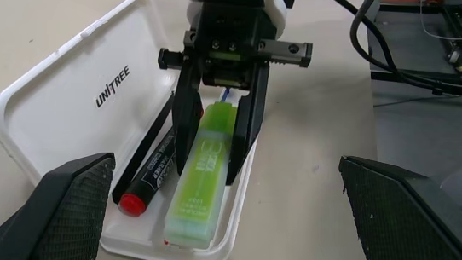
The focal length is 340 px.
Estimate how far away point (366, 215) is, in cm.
8.7
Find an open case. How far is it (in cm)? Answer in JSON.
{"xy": [70, 105], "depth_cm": 20.6}
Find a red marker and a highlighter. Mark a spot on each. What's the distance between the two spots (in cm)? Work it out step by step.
Red marker: at (147, 177), depth ≈ 23.4 cm
Highlighter: at (202, 177), depth ≈ 18.4 cm
Offset across the image ≈ 3.9 cm
Depth offset = 23.4 - 18.4 = 5.0 cm
Distance = √(offset across the image² + depth offset²) = √(3.9² + 5.0²) = 6.3 cm
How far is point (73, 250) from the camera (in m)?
0.072
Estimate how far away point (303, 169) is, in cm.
26.9
